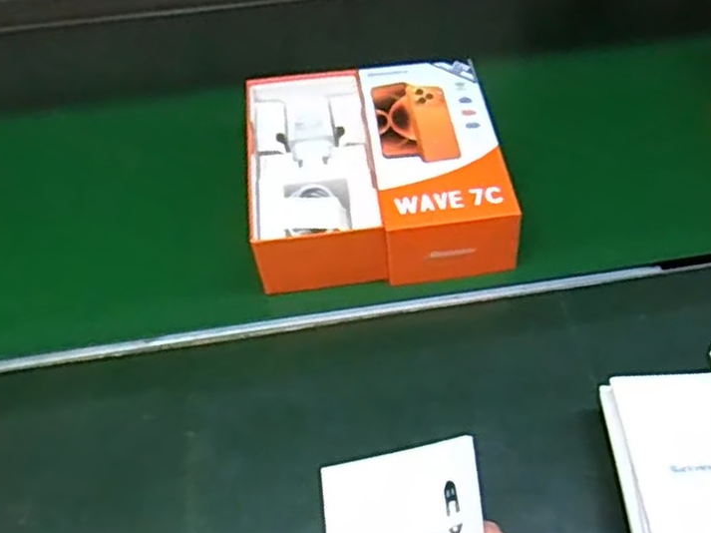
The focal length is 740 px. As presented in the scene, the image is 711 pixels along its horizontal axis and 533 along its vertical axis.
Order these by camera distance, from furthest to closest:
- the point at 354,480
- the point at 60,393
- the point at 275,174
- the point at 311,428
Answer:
the point at 275,174
the point at 60,393
the point at 311,428
the point at 354,480

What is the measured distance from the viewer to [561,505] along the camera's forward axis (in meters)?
0.416

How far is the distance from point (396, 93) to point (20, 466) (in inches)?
14.18

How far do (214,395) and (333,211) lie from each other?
15.4 centimetres

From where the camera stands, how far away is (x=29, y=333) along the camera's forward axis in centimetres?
57.0

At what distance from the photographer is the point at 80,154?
0.601 meters

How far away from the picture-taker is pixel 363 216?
0.532m

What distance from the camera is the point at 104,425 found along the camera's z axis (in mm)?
472

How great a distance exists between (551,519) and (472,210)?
0.204m

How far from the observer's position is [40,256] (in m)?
0.584

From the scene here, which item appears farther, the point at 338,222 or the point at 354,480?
the point at 338,222

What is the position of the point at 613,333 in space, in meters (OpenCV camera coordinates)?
(0.169, 0.044, 0.469)

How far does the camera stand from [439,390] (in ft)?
1.489

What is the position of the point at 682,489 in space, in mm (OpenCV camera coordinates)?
(173, 118, 368)

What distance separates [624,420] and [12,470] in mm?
359

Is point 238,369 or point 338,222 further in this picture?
point 338,222

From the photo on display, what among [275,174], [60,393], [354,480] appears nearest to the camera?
[354,480]

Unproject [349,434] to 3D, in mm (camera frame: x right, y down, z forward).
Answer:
(-3, 100, 441)

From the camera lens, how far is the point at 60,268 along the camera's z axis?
1.908 ft

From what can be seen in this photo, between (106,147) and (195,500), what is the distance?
292mm

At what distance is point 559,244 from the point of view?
0.547 meters

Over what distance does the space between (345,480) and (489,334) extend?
0.643 ft

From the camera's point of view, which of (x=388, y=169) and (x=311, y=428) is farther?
(x=388, y=169)
